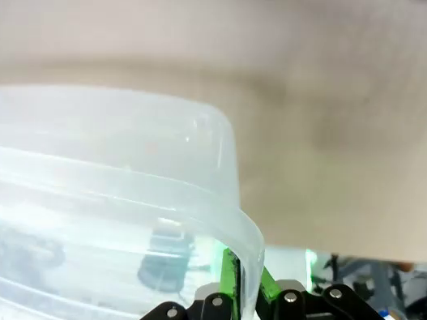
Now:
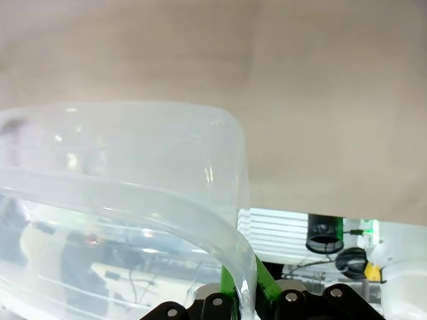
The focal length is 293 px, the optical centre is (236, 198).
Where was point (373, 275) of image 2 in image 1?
out of view
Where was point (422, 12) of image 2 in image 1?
out of view
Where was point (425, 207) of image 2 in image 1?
[251, 211]
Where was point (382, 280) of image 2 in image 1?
out of view
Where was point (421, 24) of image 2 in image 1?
out of view
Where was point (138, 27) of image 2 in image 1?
out of view
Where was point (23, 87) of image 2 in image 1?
out of view
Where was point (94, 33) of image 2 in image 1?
out of view
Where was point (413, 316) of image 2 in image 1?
out of view
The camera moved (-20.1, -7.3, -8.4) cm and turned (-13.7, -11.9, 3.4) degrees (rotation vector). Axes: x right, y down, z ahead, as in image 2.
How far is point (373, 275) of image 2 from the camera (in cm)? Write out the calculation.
Same point in image 1: out of view, so can't triangulate
Depth ~ 71.0 cm
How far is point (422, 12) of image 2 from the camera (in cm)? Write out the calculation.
Same point in image 1: out of view, so can't triangulate
Depth ~ 17.5 cm
